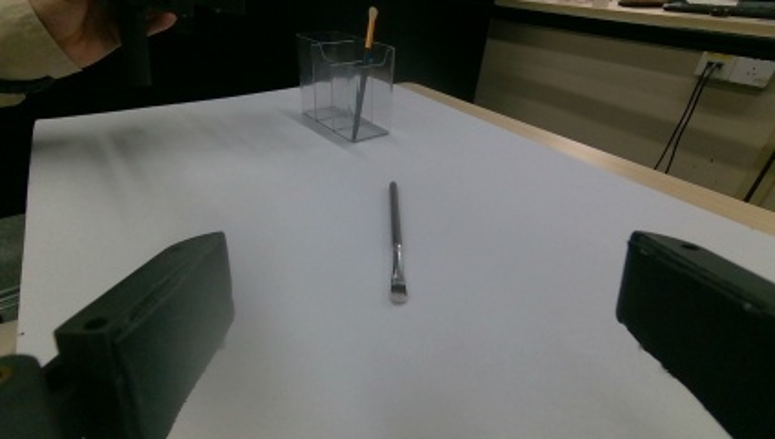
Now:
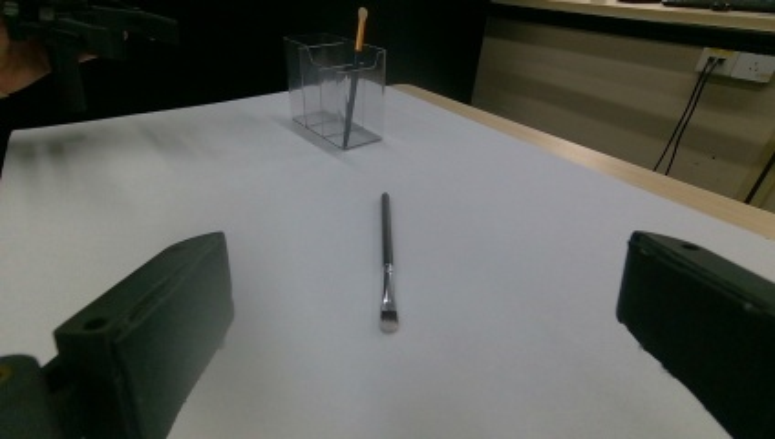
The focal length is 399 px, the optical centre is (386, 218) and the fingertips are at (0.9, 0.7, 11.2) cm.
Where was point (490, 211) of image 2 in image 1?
[493, 201]
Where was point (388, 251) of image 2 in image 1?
[397, 236]
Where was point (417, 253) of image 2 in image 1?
[424, 244]
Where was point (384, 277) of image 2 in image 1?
[394, 257]
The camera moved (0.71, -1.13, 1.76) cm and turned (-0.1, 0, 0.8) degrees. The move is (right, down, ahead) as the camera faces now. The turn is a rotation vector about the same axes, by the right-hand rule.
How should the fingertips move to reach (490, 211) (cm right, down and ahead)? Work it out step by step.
In image 1: (493, 201)
Lens distortion: small
Without the rotation = (493, 201) rotated by (0.1, 0, -0.8) degrees = (493, 199)
Disparity in y = 199 - 211 = -12 px
Pixels from centre = 199 - 218 = -19 px
Depth = (focal length * move down - pixels from centre * move ahead) / disparity = (399 * (-1.13) - (-19) * 1.76) / (-12) = (-450.87 - (-33.44)) / (-12) = -417.43 / (-12) = 34.8 cm
Right of the camera = (x - centre x) * depth / focal length = (490 - 386) * 34.8 / 399 = 9.1 cm
Down from the camera = (y - centre y) * depth / focal length = (211 - 218) * 34.8 / 399 = -0.6 cm
From the fingertips = (right, down, depth) - fingertips = (9.1, -0.6, 34.8) - (0.9, 0.7, 11.2) = (8.2, -1.3, 23.6) cm
Between the fingers? no
